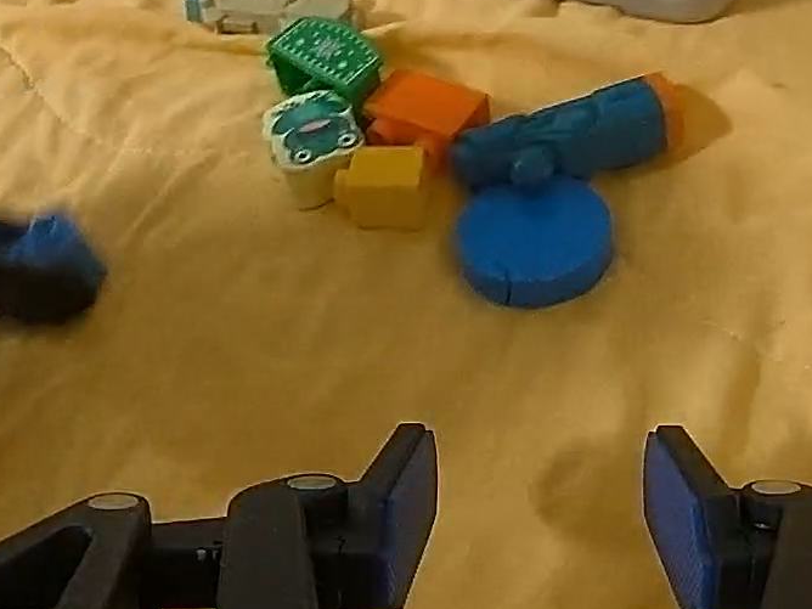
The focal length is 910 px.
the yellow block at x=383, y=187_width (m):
0.025
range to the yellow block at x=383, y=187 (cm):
22.4
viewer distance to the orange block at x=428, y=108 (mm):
245
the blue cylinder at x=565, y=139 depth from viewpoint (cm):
23.3
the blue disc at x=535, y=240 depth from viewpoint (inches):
8.6
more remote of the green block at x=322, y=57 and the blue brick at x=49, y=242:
green block
